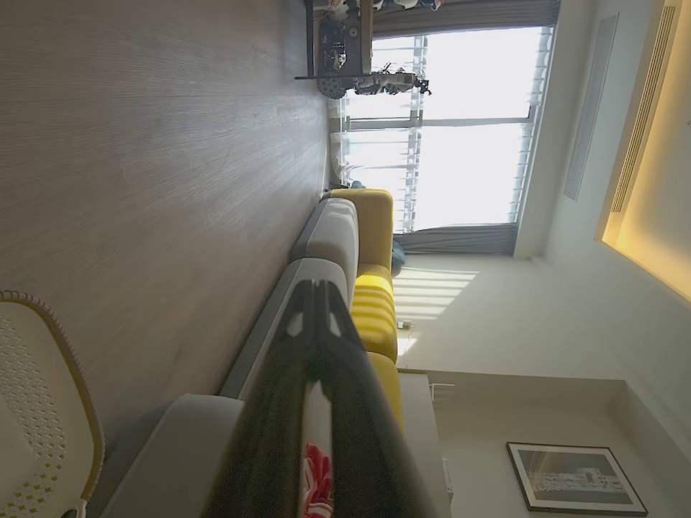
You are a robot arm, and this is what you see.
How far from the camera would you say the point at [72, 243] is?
1.8 feet
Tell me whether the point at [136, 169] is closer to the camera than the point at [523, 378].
yep
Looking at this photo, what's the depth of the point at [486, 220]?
14.0 feet
